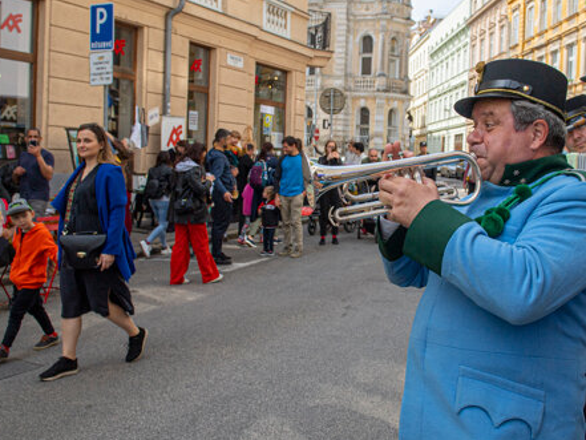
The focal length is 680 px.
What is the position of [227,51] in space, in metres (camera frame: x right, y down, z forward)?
(-1.67, -4.35, 17.79)

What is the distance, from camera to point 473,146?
1.95 m

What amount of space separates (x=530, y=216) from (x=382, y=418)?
291 centimetres

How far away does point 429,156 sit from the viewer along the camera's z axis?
2.00m

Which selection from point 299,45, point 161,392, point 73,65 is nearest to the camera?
point 161,392

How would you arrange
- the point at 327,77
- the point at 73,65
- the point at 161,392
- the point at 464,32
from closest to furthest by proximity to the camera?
the point at 161,392 < the point at 73,65 < the point at 327,77 < the point at 464,32

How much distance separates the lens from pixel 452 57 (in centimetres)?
7660

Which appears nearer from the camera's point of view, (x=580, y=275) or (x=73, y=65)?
(x=580, y=275)

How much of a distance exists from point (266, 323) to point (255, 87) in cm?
1363

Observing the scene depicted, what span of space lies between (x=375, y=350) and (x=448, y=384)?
4249 millimetres

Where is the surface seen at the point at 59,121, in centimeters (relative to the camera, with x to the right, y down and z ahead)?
(-437, -184, 1308)

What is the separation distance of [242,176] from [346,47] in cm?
3894

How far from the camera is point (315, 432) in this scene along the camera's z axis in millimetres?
4087

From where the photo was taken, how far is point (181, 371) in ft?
17.7

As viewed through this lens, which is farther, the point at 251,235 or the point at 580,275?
the point at 251,235

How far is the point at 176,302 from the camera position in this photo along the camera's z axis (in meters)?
8.02

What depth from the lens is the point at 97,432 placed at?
13.6ft

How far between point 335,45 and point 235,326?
47205 millimetres

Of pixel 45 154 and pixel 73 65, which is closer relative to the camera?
pixel 45 154

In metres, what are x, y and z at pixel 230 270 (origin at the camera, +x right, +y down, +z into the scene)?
(-0.94, 0.76, 10.34)

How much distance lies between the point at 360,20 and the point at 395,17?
2589 millimetres

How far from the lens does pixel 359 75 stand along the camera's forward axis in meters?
53.2

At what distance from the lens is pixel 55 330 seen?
6706 mm
